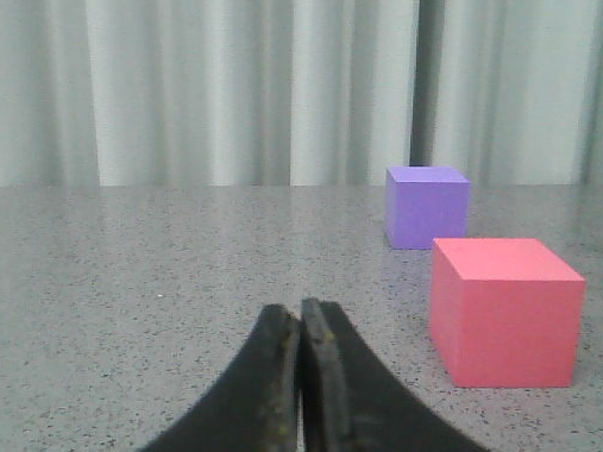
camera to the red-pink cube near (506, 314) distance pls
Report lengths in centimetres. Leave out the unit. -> 29.1
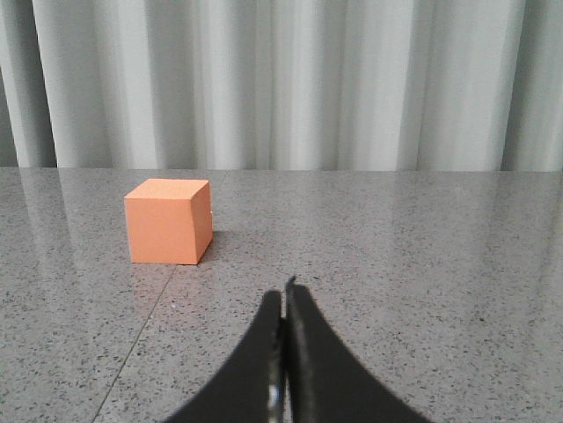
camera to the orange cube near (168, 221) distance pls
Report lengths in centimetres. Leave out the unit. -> 37.9
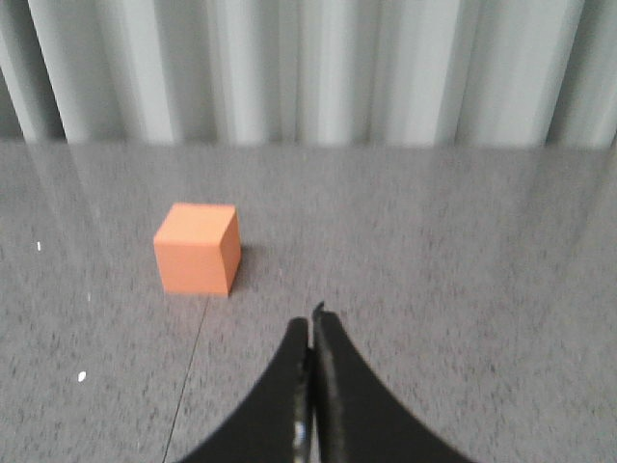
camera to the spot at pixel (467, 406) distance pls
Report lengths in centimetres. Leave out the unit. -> 34.8
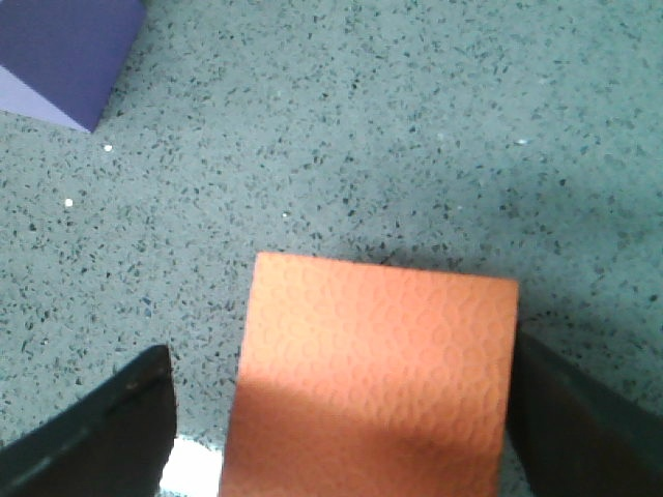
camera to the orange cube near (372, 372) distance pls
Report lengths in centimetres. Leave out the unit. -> 11.0
